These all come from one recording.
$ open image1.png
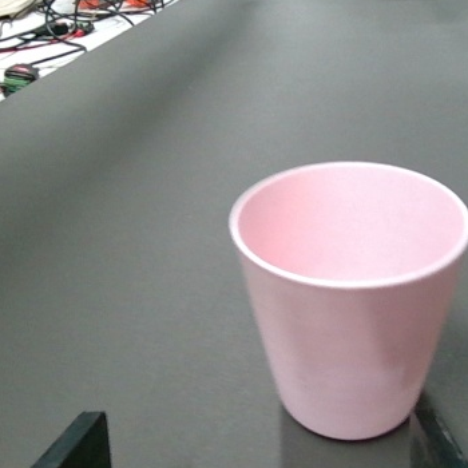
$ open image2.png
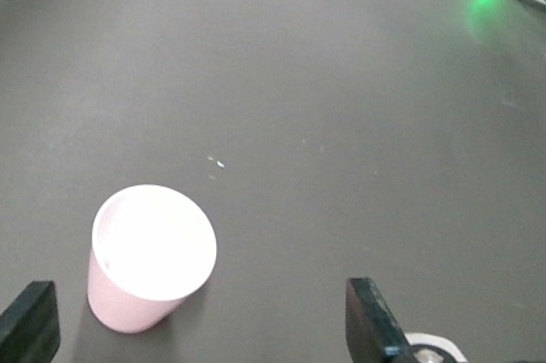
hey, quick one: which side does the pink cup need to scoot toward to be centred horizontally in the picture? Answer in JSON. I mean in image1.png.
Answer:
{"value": "left"}
